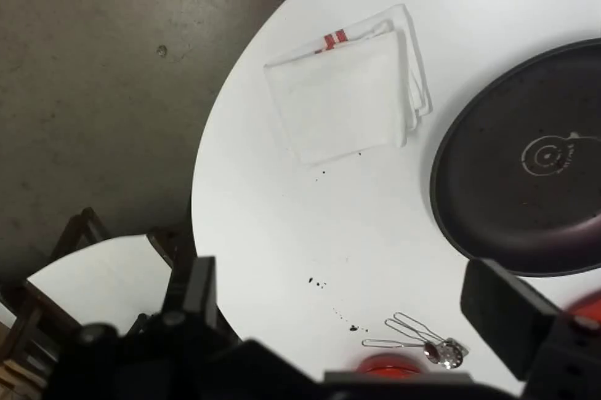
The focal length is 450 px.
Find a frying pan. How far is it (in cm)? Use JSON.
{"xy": [538, 174], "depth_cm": 60.2}
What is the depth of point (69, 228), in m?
1.565
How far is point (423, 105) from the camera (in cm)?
57.3
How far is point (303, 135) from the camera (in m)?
0.621
